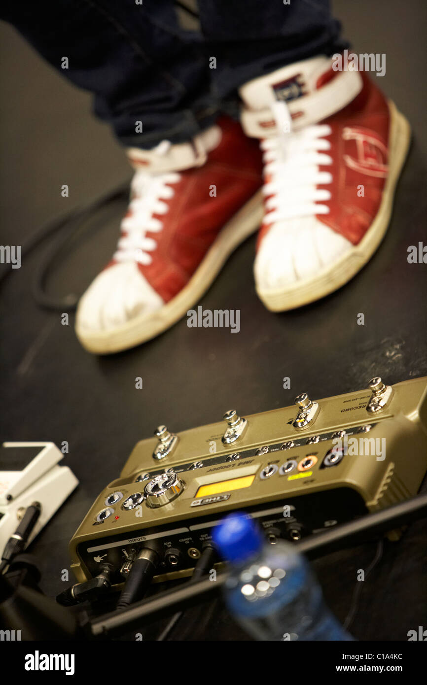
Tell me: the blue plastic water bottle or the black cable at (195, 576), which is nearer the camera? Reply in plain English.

Checking the blue plastic water bottle against the black cable at (195, 576), the one with less depth is the blue plastic water bottle.

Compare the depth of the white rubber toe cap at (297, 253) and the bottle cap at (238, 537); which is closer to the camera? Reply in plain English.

Out of the white rubber toe cap at (297, 253) and the bottle cap at (238, 537), closest to the camera is the bottle cap.

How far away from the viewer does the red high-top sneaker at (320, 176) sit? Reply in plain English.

The red high-top sneaker at (320, 176) sits 1112mm from the camera.

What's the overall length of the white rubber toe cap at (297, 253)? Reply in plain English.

Lengthwise, the white rubber toe cap at (297, 253) comes in at around 100mm.

